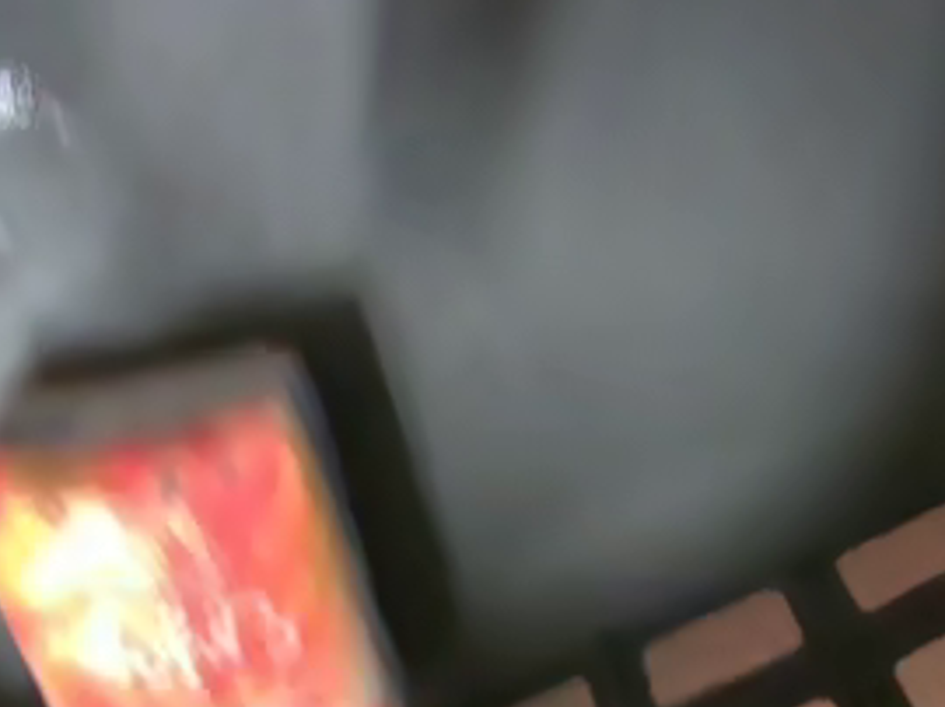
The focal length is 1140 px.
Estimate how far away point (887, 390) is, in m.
0.190
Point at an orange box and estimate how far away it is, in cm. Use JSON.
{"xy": [183, 600], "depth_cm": 16.6}
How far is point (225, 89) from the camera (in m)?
0.163
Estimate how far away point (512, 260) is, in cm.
17.7
